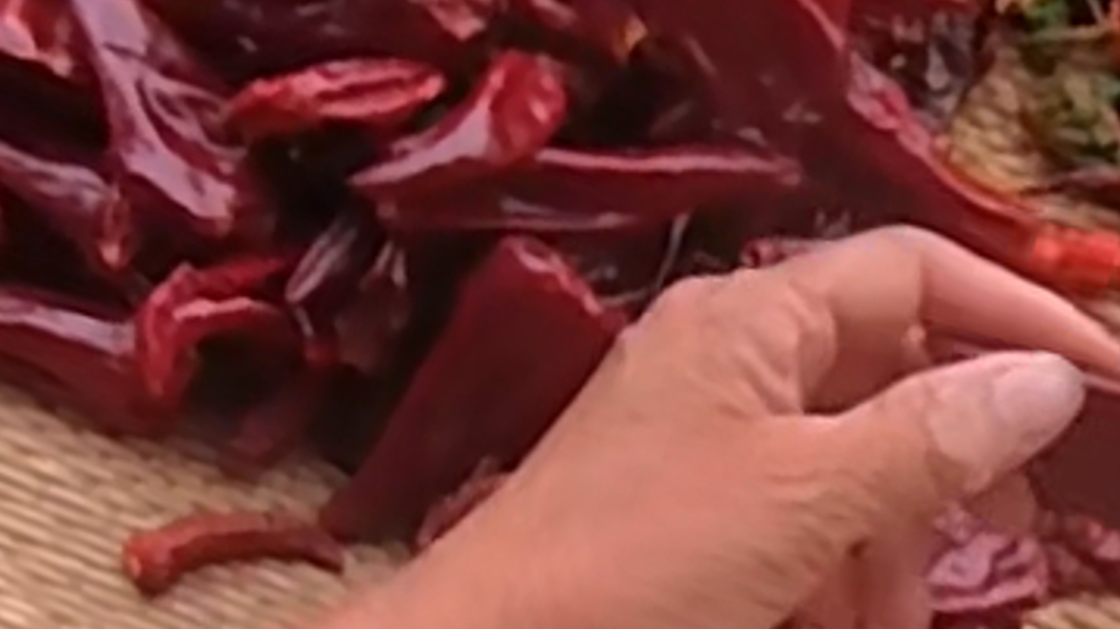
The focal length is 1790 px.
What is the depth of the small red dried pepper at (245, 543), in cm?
43.6
